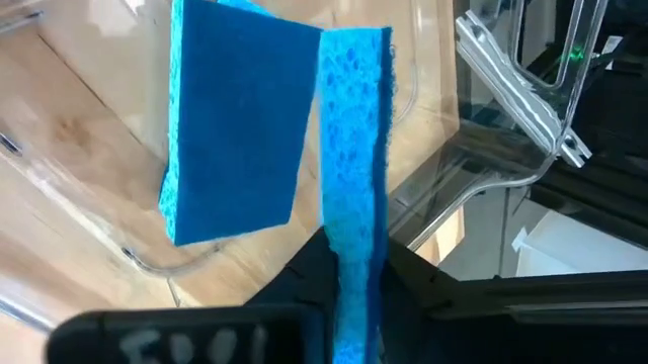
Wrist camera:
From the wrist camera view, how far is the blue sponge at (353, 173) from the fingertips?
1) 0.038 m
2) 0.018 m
1) 0.038 m
